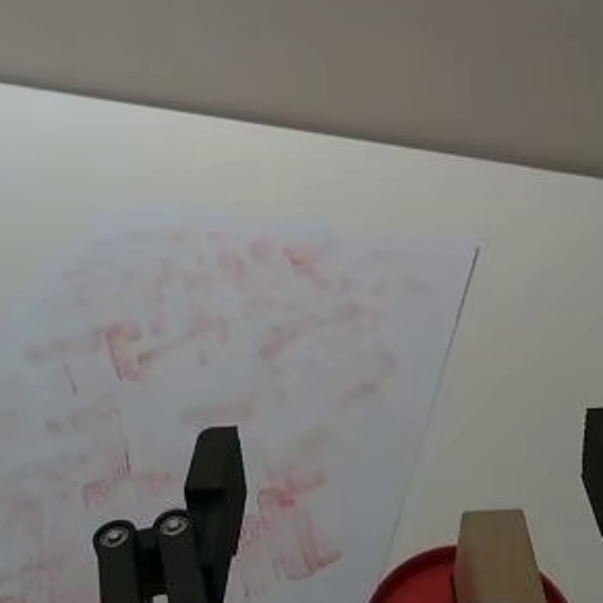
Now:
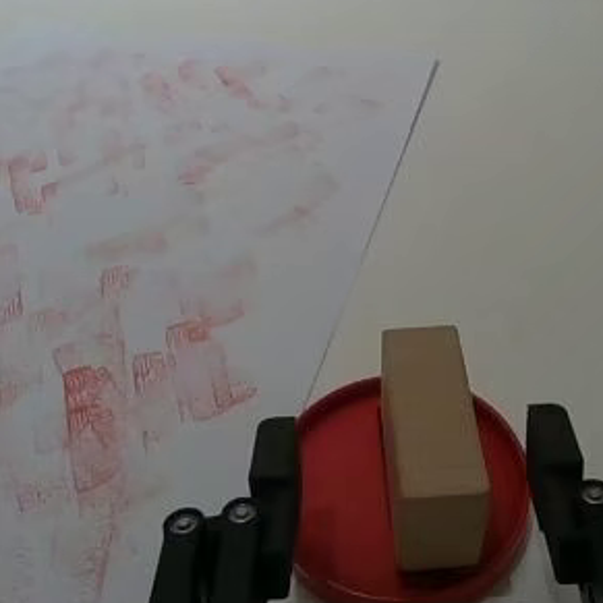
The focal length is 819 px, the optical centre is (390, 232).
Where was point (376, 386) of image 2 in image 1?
[450, 554]
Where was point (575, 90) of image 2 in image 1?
[599, 278]
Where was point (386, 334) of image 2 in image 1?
[464, 515]
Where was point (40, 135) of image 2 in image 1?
[133, 306]
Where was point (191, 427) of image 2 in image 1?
[286, 587]
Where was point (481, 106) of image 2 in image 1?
[519, 292]
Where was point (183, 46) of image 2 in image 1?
[253, 225]
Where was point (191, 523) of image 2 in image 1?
on the gripper
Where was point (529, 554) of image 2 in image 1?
out of view
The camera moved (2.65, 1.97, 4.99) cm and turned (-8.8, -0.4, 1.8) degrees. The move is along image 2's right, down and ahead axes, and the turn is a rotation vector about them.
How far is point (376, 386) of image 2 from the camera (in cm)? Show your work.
In image 1: (450, 554)
Lens distortion: small
Without the rotation = (450, 554) rotated by (8.8, 0.4, -1.8) degrees = (461, 414)
Disparity in x = 461 - 376 = 85 px
Pixels from centre = 461 - 390 = 71 px
Depth = (focal length × move right - pixels from centre × move ahead) / disparity = (819 × 2.65 - 71 × 4.99) / 85 = (2170.35 - 354.29) / 85 = 1816.06 / 85 = 21.4 cm
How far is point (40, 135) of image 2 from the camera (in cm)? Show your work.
In image 1: (133, 306)
Lens distortion: small
Without the rotation = (133, 306) rotated by (8.8, 0.4, -1.8) degrees = (140, 188)
Disparity in x = 140 - 40 = 100 px
Pixels from centre = 140 - 390 = -250 px
Depth = (focal length × move right - pixels from centre × move ahead) / disparity = (819 × 2.65 - (-250) × 4.99) / 100 = (2170.35 - (-1247.5)) / 100 = 3417.85 / 100 = 34.2 cm
